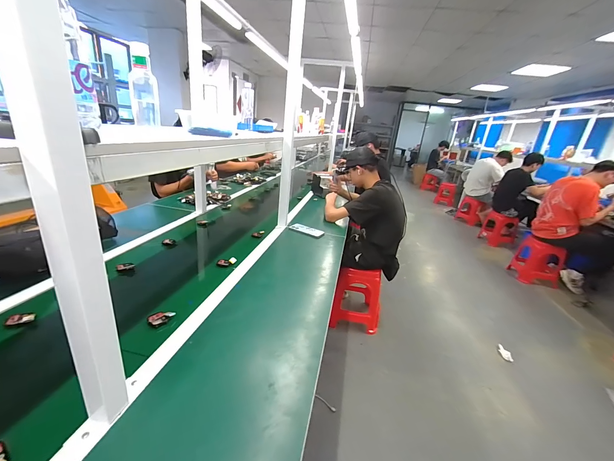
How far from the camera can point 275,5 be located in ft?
7.288

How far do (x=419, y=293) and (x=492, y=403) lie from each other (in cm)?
87.1

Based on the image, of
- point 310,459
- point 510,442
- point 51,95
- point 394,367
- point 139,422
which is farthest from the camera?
point 394,367

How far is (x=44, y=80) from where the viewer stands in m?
0.265

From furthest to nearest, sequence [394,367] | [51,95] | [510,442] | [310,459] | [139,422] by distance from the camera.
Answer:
[394,367] > [510,442] > [310,459] > [139,422] > [51,95]

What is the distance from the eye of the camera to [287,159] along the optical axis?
3.825ft

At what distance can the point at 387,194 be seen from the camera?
4.568 ft

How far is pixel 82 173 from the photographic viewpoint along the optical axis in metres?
0.317

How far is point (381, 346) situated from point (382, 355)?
2.14 inches

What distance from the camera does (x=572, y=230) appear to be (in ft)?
6.030

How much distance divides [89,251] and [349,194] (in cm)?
150.8

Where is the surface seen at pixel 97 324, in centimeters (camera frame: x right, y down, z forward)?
(-28.5, 12.9, 37.1)

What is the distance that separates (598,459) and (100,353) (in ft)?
5.372

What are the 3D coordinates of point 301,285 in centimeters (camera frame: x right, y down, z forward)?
(-2.5, 24.9, 123.8)

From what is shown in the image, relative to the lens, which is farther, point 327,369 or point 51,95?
point 327,369

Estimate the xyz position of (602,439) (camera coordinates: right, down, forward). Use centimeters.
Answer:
(114.3, 80.4, 104.9)

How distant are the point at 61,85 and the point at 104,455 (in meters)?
0.488

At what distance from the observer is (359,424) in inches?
45.41

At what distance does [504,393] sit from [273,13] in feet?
9.827

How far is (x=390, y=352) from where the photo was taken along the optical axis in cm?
149.1

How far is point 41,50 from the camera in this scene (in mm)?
258

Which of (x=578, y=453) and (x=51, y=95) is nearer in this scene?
(x=51, y=95)

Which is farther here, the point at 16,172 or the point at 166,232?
the point at 166,232
